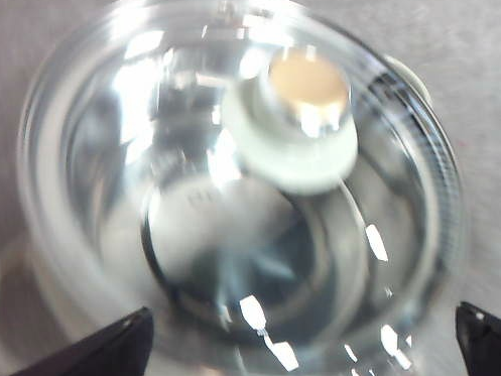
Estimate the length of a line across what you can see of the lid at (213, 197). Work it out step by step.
Physical size: about 23.9 cm
Edges: (22, 194), (461, 201)
Apparent size = sqrt((461 - 22)^2 + (201 - 194)^2) = 439 px
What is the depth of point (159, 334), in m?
0.209
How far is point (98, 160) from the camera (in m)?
0.274
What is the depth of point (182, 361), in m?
0.196
